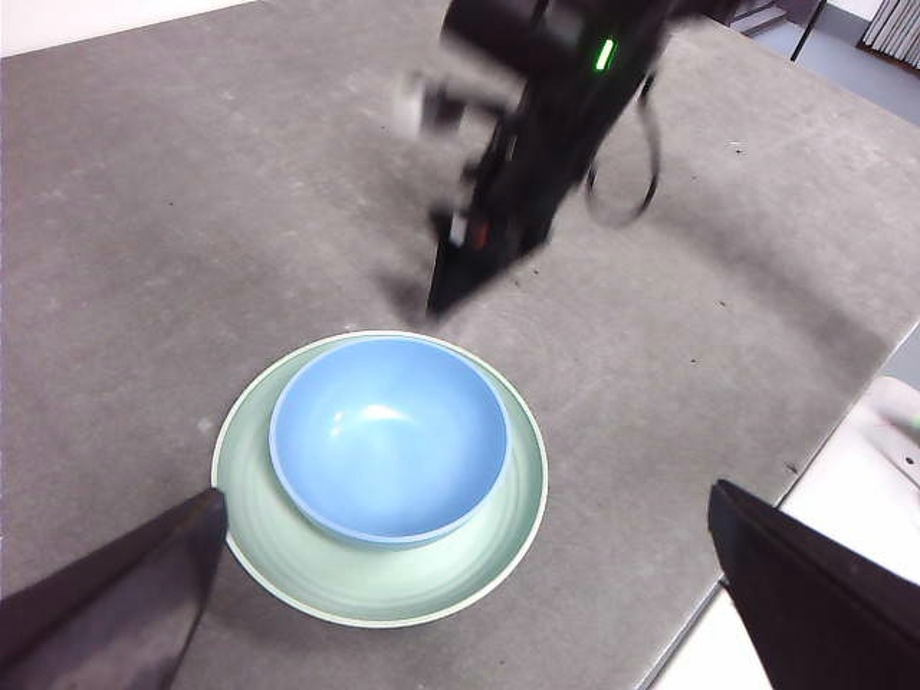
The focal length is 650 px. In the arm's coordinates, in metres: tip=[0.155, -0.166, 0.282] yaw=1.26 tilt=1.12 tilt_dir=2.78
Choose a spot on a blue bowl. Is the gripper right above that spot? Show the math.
Blue bowl: pixel (391, 439)
Going straight down, the gripper lands: below the picture
Gap right in the picture ≈ -0.026 m
Gap up in the picture ≈ 0.192 m
Picture right, in the arm's axes = (cos(yaw), sin(yaw)) = (cos(1.26), sin(1.26)) = (0.306, 0.952)
Picture up, in the arm's axes = (-sin(yaw), cos(yaw)) = (-0.952, 0.306)
Move = gap right × picture right + gap up × picture up = -0.026 × (0.306, 0.952) + 0.192 × (-0.952, 0.306) = (-0.191, 0.034) m
New position = tip + move = (0.155, -0.166) + (-0.191, 0.034) = (-0.036, -0.132) m
Distance to move = √((-0.191)² + 0.034²) = 0.194 m
Lined up (within 0.02 m)? 0.194 ≥ 0.02, so no
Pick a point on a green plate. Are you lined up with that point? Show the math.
Green plate: pixel (347, 582)
Going straight down, the gripper lands: below the picture
Gap right in the picture ≈ -0.042 m
Gap up in the picture ≈ 0.095 m
Picture right, in the arm's axes = (cos(yaw), sin(yaw)) = (cos(1.26), sin(1.26)) = (0.306, 0.952)
Picture up, in the arm's axes = (-sin(yaw), cos(yaw)) = (-0.952, 0.306)
Move = gap right × picture right + gap up × picture up = -0.042 × (0.306, 0.952) + 0.095 × (-0.952, 0.306) = (-0.103, -0.011) m
New position = tip + move = (0.155, -0.166) + (-0.103, -0.011) = (0.052, -0.177) m
Distance to move = √((-0.103)² + (-0.011)²) = 0.104 m
Lined up (within 0.02 m)? 0.104 ≥ 0.02, so no
